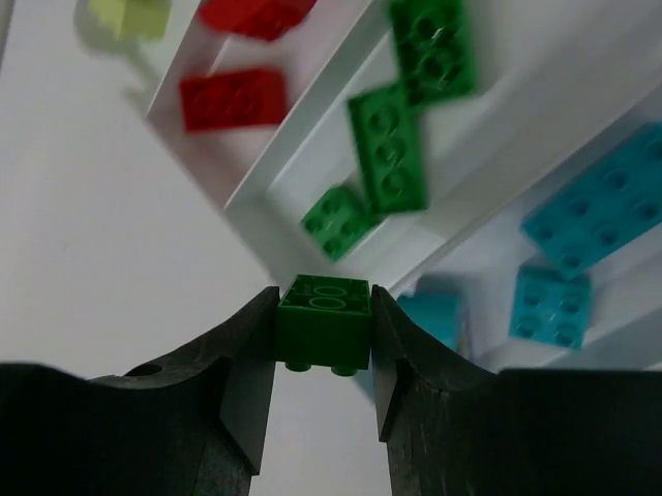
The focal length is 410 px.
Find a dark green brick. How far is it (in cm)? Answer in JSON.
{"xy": [430, 28], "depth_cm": 17.3}
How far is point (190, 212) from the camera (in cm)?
30.4
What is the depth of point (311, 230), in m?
0.23
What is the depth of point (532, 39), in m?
0.17
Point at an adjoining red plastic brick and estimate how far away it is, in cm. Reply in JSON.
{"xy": [240, 98], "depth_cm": 22.8}
